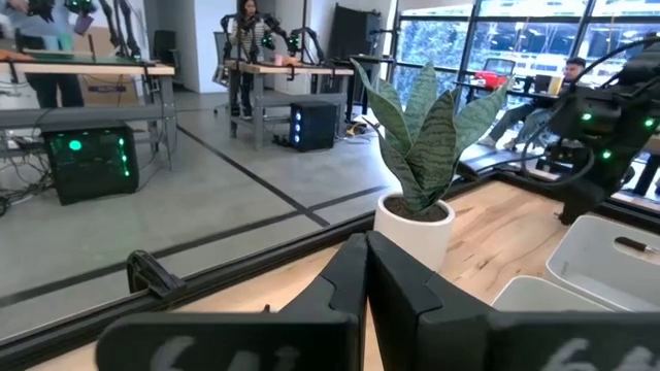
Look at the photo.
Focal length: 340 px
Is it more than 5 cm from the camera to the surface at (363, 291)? yes
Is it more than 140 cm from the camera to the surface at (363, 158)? yes
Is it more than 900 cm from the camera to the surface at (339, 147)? no
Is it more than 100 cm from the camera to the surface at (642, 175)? yes
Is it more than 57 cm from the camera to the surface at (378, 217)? no
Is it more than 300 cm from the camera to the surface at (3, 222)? no
